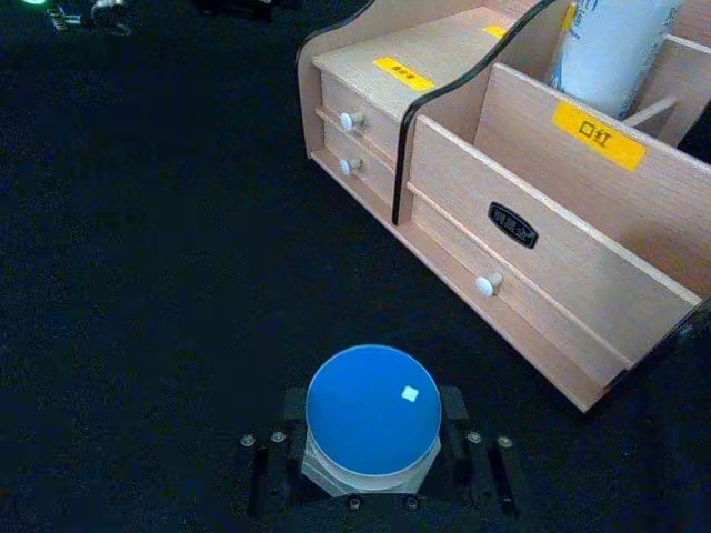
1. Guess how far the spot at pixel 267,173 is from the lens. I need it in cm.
35.4 centimetres
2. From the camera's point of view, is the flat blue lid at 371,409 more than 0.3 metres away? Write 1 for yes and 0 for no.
0
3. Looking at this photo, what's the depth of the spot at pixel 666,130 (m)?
0.246 metres
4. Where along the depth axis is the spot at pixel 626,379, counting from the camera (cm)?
18.3 centimetres
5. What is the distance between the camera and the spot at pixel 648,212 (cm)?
21.5 centimetres
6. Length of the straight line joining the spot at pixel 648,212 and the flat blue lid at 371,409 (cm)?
17.1 centimetres
